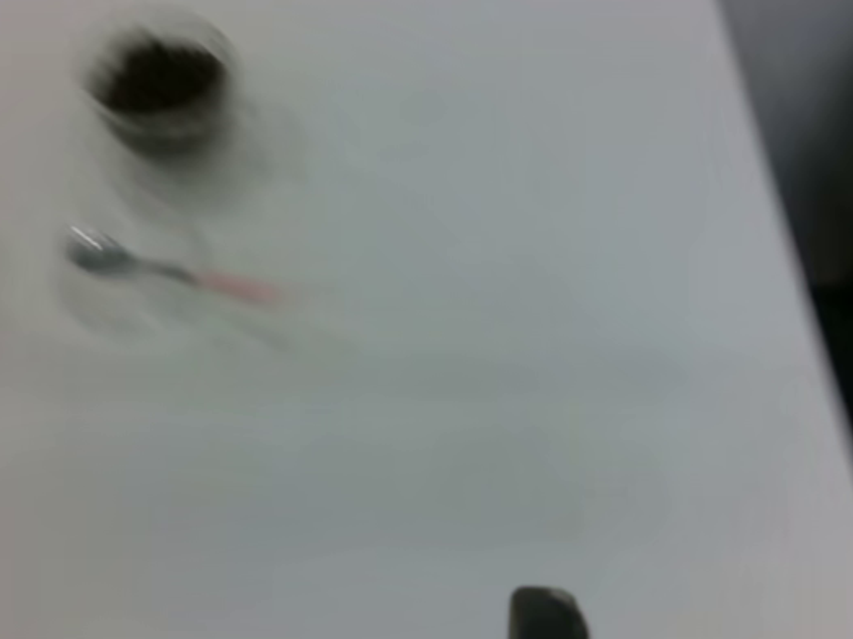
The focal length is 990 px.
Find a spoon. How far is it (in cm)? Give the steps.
Position in the image: (95, 253)
Edge pixels: (66, 243), (262, 304)
Size in the image = sqrt((262 - 66)^2 + (304 - 243)^2) = 205 px
Actual size: about 12.2 cm
Depth = focal length * actual size / size in the image = 990 * 12.2 / 205 = 58.9 cm
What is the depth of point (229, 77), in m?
0.563
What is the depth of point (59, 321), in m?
0.555
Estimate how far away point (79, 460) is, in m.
0.515
